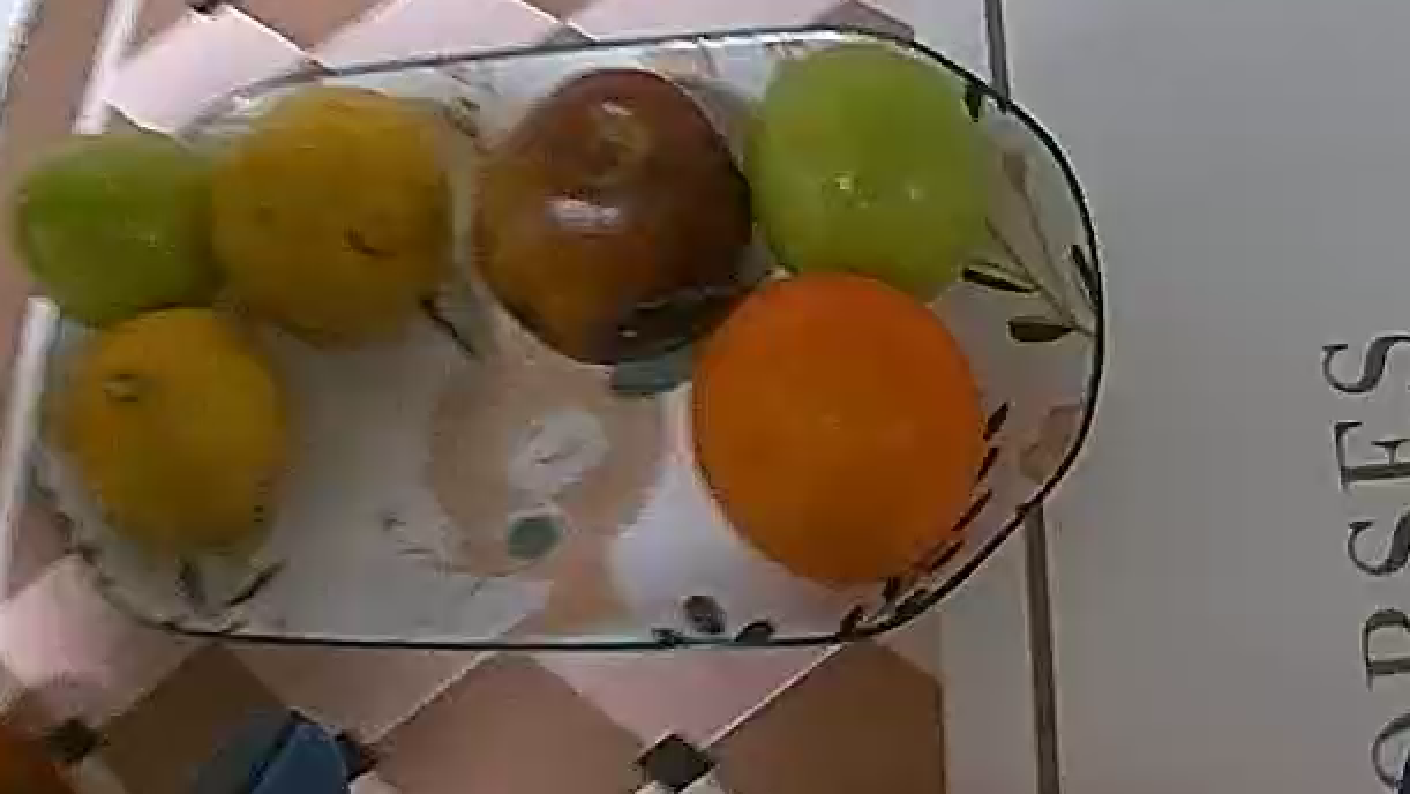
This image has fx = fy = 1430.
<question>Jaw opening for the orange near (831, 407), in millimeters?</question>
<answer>59 mm</answer>
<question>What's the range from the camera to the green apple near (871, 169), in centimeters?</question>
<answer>31.0 cm</answer>
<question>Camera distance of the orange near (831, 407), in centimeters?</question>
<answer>27.9 cm</answer>
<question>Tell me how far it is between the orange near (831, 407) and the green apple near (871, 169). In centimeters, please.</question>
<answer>6.0 cm</answer>
